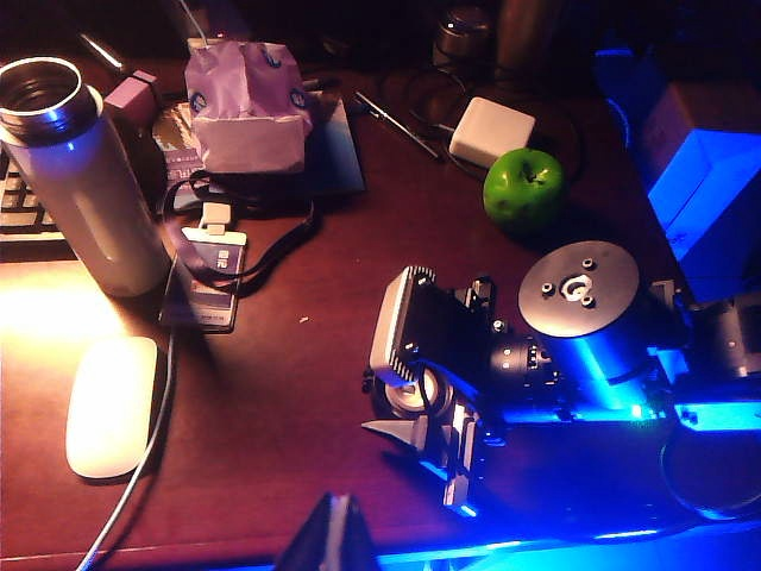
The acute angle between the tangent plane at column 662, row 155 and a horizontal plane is 88°.
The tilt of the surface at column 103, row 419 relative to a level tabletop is 6°.
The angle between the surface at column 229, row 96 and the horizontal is 16°.
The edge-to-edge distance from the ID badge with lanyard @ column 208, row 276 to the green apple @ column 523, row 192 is 16.7cm.
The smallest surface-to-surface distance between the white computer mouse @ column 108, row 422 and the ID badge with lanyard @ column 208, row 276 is 2.0cm.
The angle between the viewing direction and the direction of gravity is 33°.
